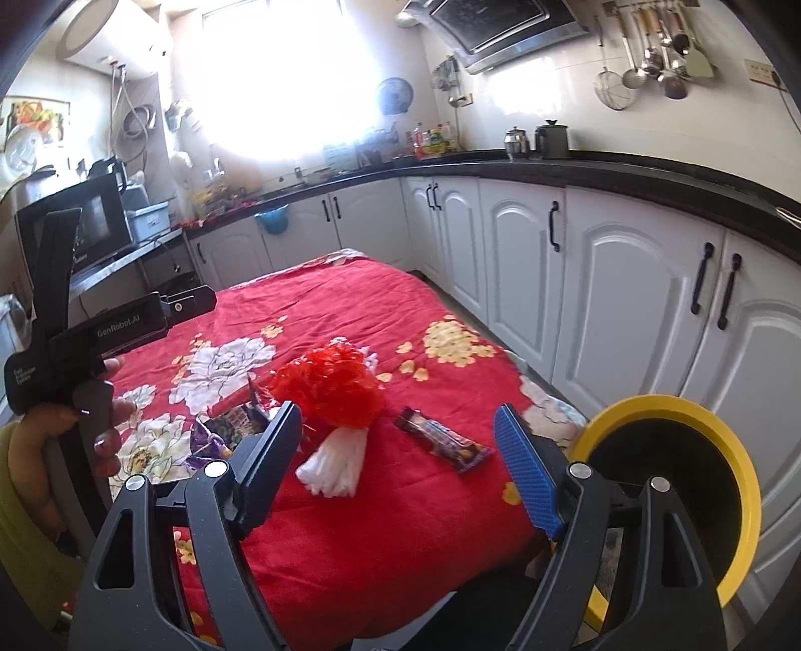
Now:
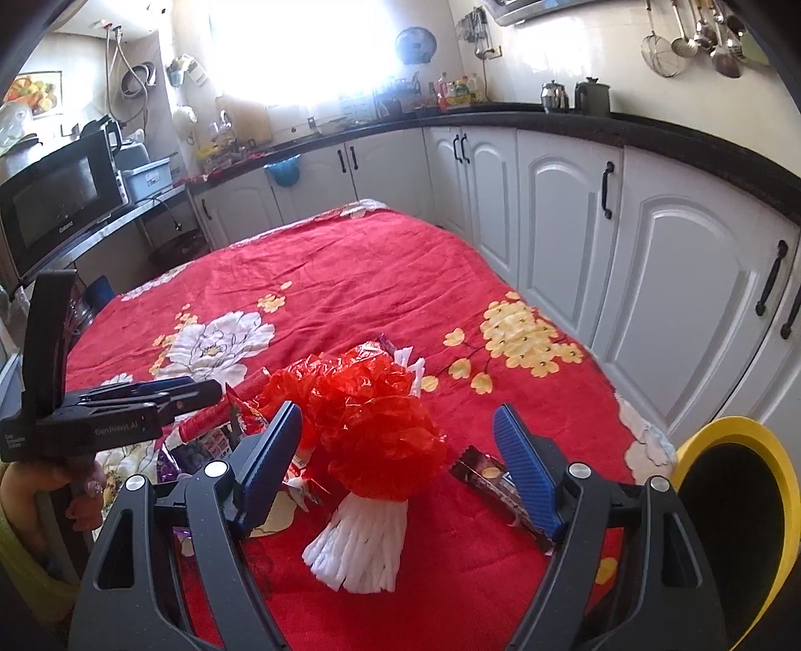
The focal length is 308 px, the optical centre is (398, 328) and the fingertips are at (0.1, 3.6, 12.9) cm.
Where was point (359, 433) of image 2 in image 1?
[332, 382]
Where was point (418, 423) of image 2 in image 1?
[365, 376]
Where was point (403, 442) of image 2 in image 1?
[356, 384]
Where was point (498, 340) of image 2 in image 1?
[434, 346]
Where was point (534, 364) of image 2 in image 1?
[457, 359]
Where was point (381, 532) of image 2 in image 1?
[346, 454]
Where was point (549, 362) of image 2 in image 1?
[468, 357]
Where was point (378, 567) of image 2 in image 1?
[344, 475]
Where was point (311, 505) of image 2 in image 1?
[303, 444]
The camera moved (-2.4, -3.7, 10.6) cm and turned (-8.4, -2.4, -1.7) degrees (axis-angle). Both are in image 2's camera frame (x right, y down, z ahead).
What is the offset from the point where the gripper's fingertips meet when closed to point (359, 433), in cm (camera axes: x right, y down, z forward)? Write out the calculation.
Match in image 1: (332, 382)
Lens distortion: small
With the camera's turn undone = (332, 382) rotated by (8.4, 2.4, 1.7) degrees = (345, 334)
Parallax in y = 334 - 433 = -99 px
Pixels from centre = 334 - 328 = 6 px
Depth = (focal length * move down - pixels from centre * move ahead) / parallax = (308 * (-3.7) - 6 * 10.6) / (-99) = (-1139.6 - 63.6) / (-99) = -1203.2 / (-99) = 12.2 cm
Right of the camera ~ -1.6 cm
Down from the camera ~ 4.3 cm
Offset = (right, down, depth) - fingertips = (-1.6, 4.3, 12.2) - (0.1, 3.6, 12.9) = (-1.7, 0.7, -0.7) cm
Between the fingers? yes
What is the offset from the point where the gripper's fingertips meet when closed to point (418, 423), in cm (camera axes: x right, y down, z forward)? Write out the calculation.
Match in image 1: (365, 376)
Lens distortion: small
With the camera's turn undone = (365, 376) rotated by (8.4, 2.4, 1.7) degrees = (378, 330)
Parallax in y = 330 - 423 = -93 px
Pixels from centre = 330 - 328 = 2 px
Depth = (focal length * move down - pixels from centre * move ahead) / parallax = (308 * (-3.7) - 2 * 10.6) / (-93) = (-1139.6 - 21.2) / (-93) = -1160.8 / (-93) = 12.5 cm
Right of the camera ~ 0.9 cm
Down from the camera ~ 4.0 cm
Offset = (right, down, depth) - fingertips = (0.9, 4.0, 12.5) - (0.1, 3.6, 12.9) = (0.8, 0.4, -0.4) cm
Between the fingers? yes
